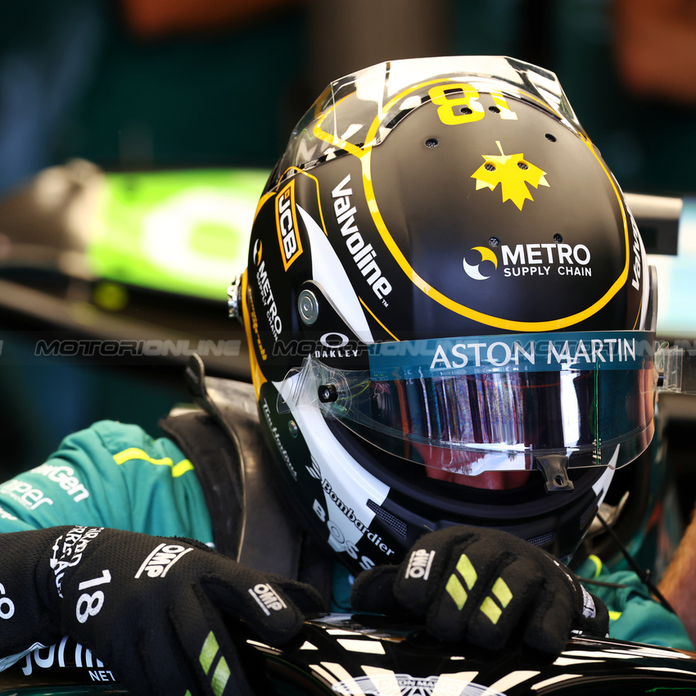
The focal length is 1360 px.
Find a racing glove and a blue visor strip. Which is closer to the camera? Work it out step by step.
Racing glove: at (484, 591), depth ≈ 69.6 cm
Blue visor strip: at (512, 354), depth ≈ 81.4 cm
Depths: 69.6 < 81.4
Closer: racing glove
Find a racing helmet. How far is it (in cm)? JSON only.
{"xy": [445, 310], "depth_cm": 82.5}
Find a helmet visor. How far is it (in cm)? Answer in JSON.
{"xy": [495, 400], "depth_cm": 82.0}
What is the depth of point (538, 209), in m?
0.839
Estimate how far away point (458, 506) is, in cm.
84.8
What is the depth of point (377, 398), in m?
0.845
